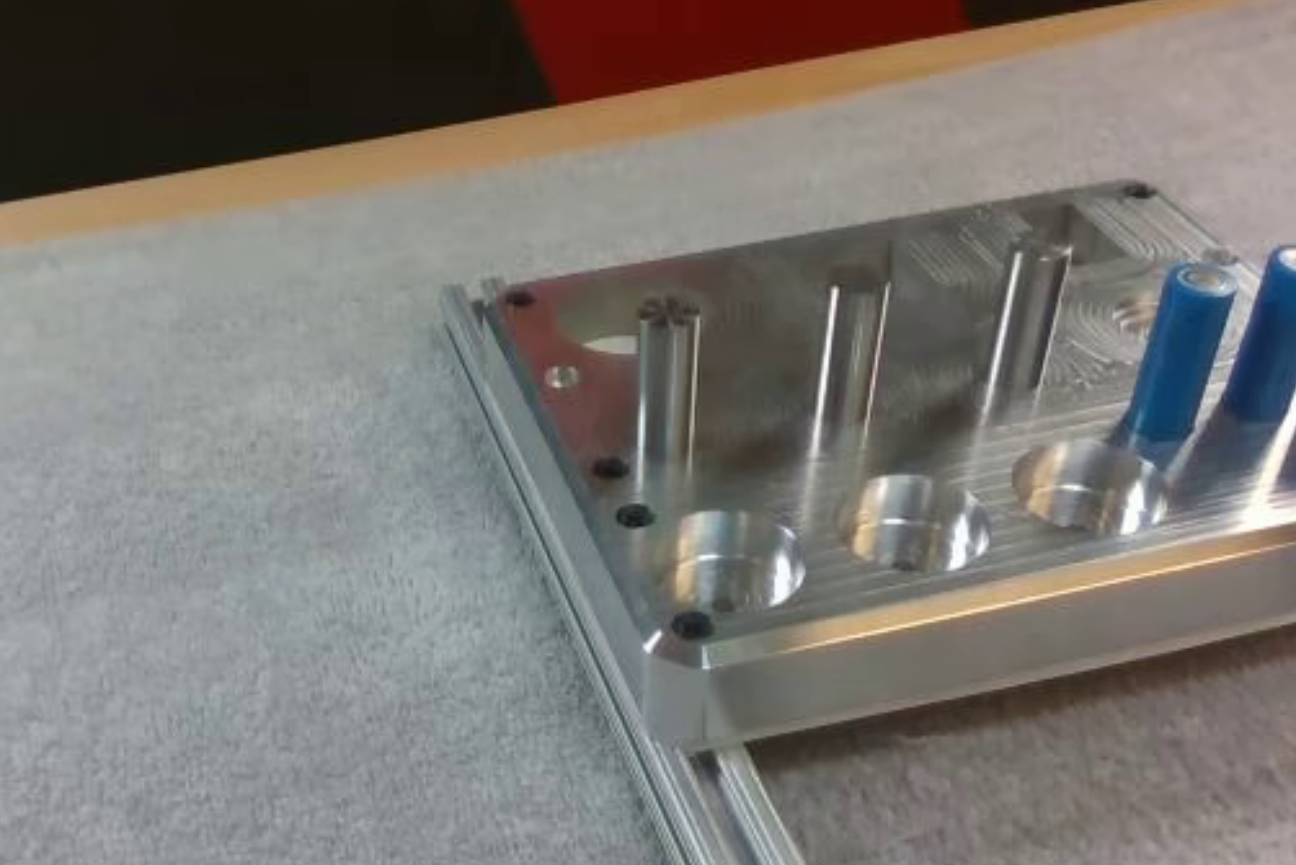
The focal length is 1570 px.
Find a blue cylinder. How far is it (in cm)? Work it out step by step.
Pixel: (1194, 300)
Endpoints: (1152, 440), (1207, 265)
Apparent size = sqrt((1207 - 1152)**2 + (440 - 265)**2) = 183 px
True size ~ 4.7 cm
Distance from the camera = focal length * true size / apparent size = 1570 * 4.7 / 183 = 40.3 cm
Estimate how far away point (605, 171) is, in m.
0.666
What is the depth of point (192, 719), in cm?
43.4
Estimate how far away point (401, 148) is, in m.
0.691
